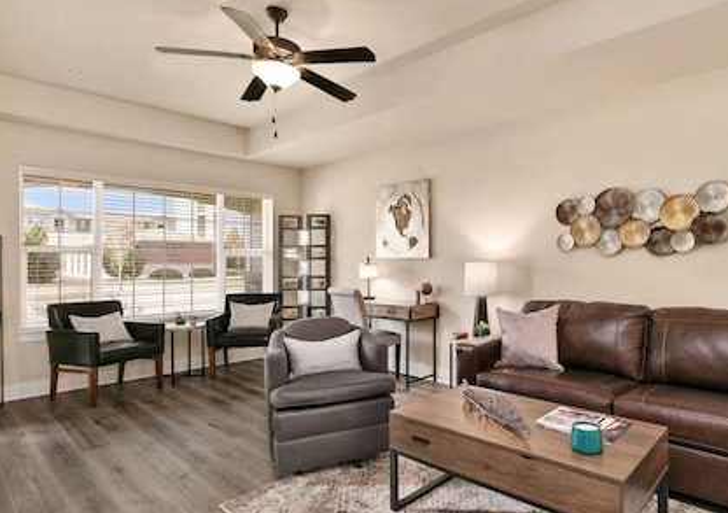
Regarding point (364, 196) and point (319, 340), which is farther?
point (364, 196)

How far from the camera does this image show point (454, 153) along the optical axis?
4832 mm

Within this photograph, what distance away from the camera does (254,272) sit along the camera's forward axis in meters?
6.58

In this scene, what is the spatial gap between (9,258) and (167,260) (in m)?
1.38

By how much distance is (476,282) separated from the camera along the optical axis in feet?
13.3

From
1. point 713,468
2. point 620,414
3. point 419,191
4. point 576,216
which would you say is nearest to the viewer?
point 713,468

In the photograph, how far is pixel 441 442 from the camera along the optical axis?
2.08 metres

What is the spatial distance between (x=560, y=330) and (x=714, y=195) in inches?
55.4

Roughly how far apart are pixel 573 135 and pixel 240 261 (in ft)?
14.5

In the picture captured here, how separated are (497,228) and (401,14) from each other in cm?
204

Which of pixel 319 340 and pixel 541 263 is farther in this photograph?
pixel 541 263

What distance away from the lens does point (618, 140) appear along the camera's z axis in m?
3.52

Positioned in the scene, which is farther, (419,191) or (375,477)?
(419,191)

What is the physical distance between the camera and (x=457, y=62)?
363 cm

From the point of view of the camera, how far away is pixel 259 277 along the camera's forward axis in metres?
6.62

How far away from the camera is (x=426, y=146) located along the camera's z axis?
5.12 meters

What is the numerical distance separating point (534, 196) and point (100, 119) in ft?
14.2

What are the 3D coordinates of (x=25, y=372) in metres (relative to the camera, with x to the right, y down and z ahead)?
(-3.18, 1.14, 4.93)

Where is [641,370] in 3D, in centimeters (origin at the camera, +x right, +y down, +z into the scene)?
(185, 76, 280)

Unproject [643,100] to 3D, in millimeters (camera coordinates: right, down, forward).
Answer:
(2158, -1195, 3392)

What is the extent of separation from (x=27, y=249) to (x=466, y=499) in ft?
15.8

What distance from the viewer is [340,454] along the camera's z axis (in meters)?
2.80

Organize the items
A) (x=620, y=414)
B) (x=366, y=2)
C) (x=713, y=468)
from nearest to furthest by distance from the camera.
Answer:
1. (x=713, y=468)
2. (x=620, y=414)
3. (x=366, y=2)
